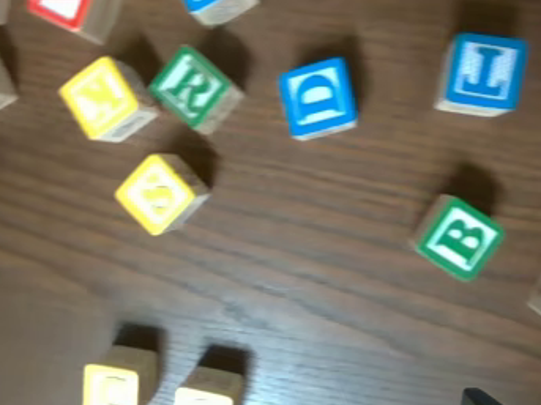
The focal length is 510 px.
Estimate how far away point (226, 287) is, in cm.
28.8
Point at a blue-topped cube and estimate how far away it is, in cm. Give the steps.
Position in the image: (317, 98)
Endpoints: (283, 108), (352, 90)
Size in the image = √((352 − 283)² + (108 − 90)²) = 71 px
True size ≈ 3.2 cm
Distance = focal length × true size / size in the image = 510 × 3.2 / 71 = 23.0 cm
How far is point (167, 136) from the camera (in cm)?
27.9
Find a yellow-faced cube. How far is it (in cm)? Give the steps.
Position in the image: (164, 193)
Endpoints: (136, 219), (188, 167)
Size in the image = √((188 − 136)² + (219 − 167)²) = 74 px
True size ≈ 3.8 cm
Distance = focal length × true size / size in the image = 510 × 3.8 / 74 = 26.2 cm
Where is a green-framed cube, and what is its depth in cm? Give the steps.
Position in the image: (196, 90)
Endpoints: (177, 114), (215, 68)
Size in the image = √((215 − 177)² + (114 − 68)²) = 60 px
True size ≈ 2.8 cm
Distance = focal length × true size / size in the image = 510 × 2.8 / 60 = 23.8 cm
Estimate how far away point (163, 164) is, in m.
0.251
